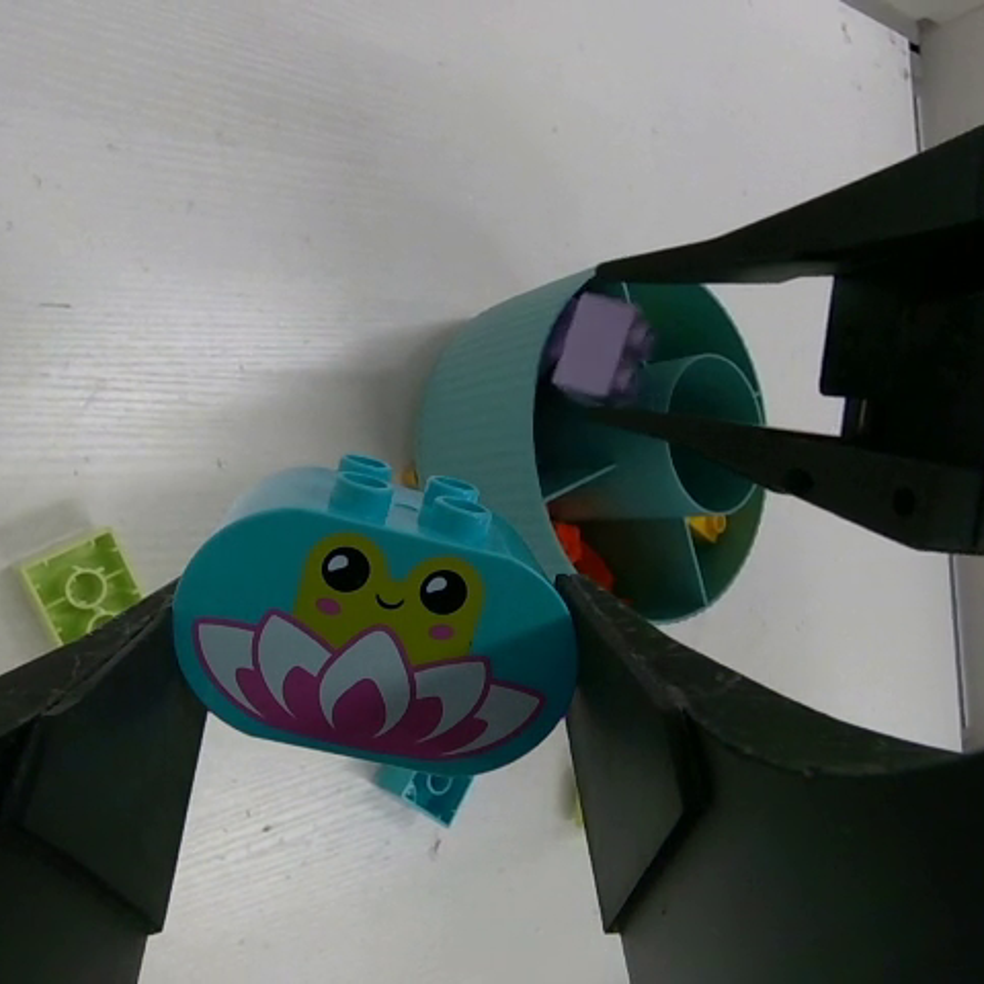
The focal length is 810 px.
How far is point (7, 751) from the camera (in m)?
0.074
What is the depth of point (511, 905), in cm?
39.4
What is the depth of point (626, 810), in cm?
9.8
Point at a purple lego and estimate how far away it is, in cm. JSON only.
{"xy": [601, 339], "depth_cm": 27.6}
